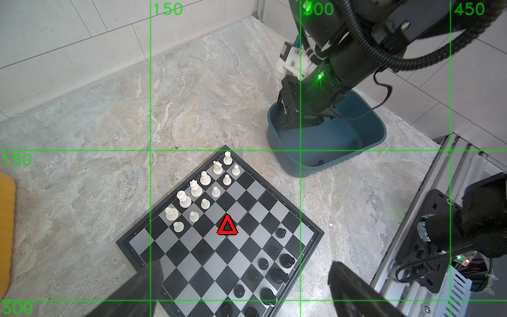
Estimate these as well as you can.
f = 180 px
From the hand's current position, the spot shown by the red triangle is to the left.
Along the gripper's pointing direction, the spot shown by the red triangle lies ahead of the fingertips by 17.6 cm.
